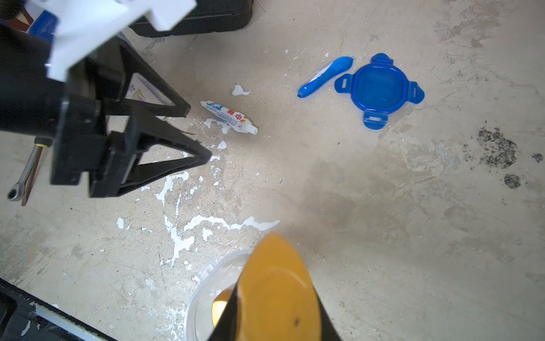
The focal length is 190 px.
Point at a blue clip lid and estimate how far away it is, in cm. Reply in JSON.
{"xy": [379, 87], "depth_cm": 30.1}
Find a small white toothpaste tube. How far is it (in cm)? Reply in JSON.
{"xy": [235, 118], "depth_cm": 30.7}
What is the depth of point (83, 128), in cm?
10.7
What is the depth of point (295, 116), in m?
0.310
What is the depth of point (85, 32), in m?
0.102
